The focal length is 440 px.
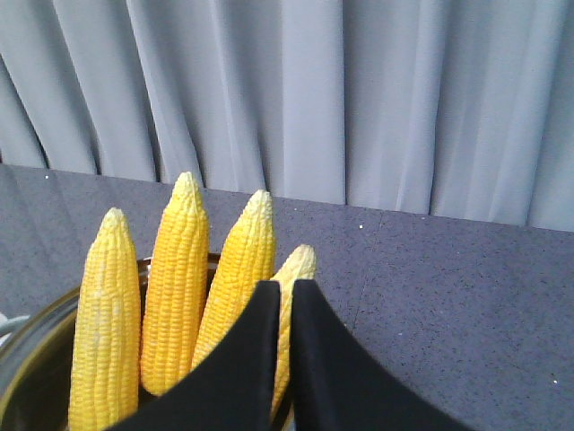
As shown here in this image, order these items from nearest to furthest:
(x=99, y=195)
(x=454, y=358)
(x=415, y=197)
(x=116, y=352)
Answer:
(x=116, y=352), (x=454, y=358), (x=415, y=197), (x=99, y=195)

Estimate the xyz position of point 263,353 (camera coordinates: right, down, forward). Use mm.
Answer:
(-4, 27, 81)

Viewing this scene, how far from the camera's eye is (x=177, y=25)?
649 millimetres

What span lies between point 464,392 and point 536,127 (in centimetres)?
33.3

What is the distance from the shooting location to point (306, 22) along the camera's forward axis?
1.863 ft

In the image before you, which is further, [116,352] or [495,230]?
[495,230]

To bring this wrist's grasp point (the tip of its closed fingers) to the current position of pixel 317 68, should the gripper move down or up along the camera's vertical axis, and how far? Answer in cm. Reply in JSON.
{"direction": "up", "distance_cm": 20.9}

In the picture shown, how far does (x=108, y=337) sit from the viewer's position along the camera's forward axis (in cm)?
34.3

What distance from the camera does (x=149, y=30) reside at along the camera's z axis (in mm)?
642

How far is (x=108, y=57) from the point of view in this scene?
69.9 centimetres

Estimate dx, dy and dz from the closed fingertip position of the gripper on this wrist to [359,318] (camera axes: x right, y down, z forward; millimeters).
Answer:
(82, 102, 391)

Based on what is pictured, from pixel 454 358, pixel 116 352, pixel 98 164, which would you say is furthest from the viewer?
pixel 98 164

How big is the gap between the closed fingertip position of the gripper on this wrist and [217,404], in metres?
0.057

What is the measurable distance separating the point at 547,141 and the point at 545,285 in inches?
7.20

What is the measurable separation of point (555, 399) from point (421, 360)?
120mm

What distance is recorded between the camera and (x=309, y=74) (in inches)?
23.79

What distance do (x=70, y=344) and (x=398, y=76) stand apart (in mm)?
475

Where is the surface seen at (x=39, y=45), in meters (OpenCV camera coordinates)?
(-0.404, -0.257, 0.731)

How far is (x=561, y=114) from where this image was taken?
1.799 feet

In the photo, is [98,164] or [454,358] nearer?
[454,358]

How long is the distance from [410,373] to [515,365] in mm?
104

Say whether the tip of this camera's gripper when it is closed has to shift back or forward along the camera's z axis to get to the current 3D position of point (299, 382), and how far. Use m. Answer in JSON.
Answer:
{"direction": "back", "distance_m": 0.031}

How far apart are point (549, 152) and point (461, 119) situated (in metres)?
0.117

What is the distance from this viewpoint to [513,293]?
1.724ft

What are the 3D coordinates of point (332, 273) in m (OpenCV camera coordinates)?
(0.058, 0.091, 0.576)

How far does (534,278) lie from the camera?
0.542 m
